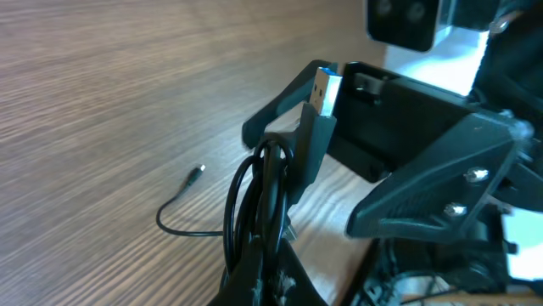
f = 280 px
Query: Okay, how far behind pixel (25, 142) does pixel (450, 252) sit? I need it in centimetres. Digits only.
Result: 10.0
Query: Okay, how far behind pixel (254, 246) does pixel (299, 76) sit? I need it in centimetres. Digits only.
Result: 9.4
Query: Okay, how far behind pixel (264, 240) does pixel (43, 66) sit? I need it in centimetres. Digits only.
Result: 16.7
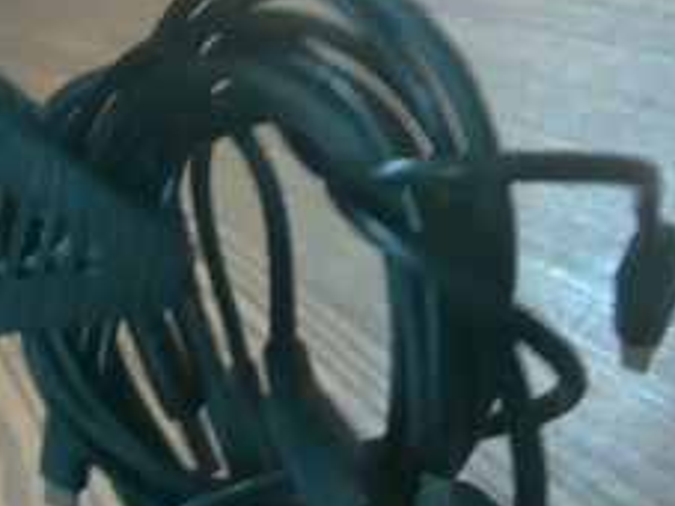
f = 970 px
Query: Okay, how far behind pixel (453, 311) does pixel (93, 34) sit? I need it in centimetres. Digits only.
Result: 36.6
Query: Okay, how far behind pixel (420, 87) does pixel (667, 453) sit? I need it in centimetres. Digits only.
Result: 8.9
Query: Okay, how far behind pixel (402, 177) does pixel (159, 99) sit? I need it in centimetres. Digits only.
Result: 2.6
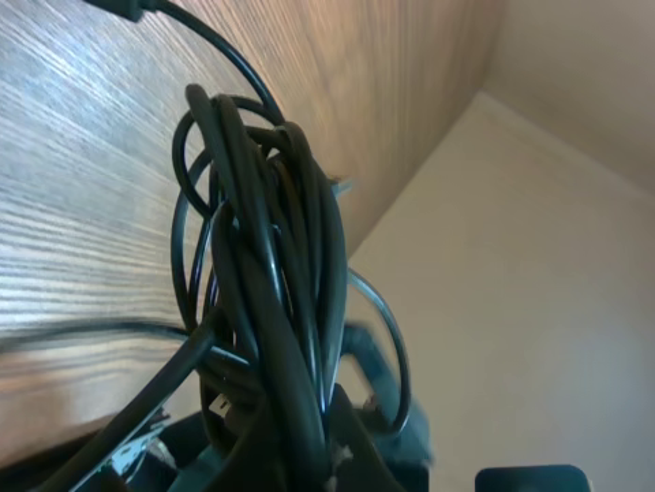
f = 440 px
Query: Okay, how far behind pixel (303, 395) does pixel (7, 209) sit? I need it in centimetres. Digits only.
Result: 12.7
Query: Okay, how far behind pixel (77, 186) does pixel (467, 226) sit? I need it in centimetres. Digits only.
Result: 66.2
Query: Okay, how far behind pixel (401, 92) does pixel (545, 111) sit? I need it in centimetres. Digits only.
Result: 30.0
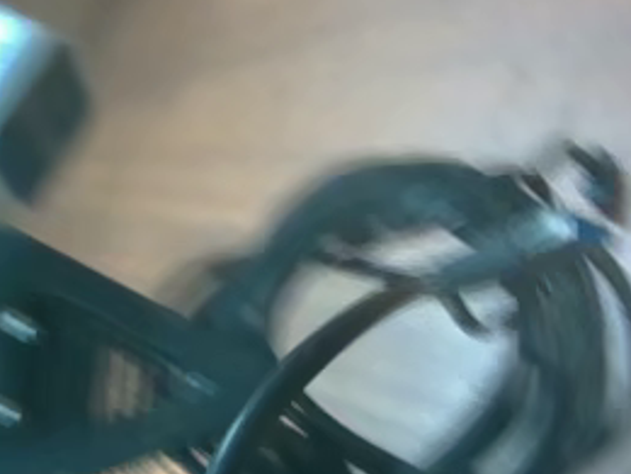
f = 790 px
Query: Okay, how far behind pixel (294, 280) does pixel (530, 144) sit? I need it in centimetres. Digits only.
Result: 15.0
Query: Okay, how far behind pixel (37, 263) does pixel (520, 6) sit? I need it in centimetres. Digits only.
Result: 20.9
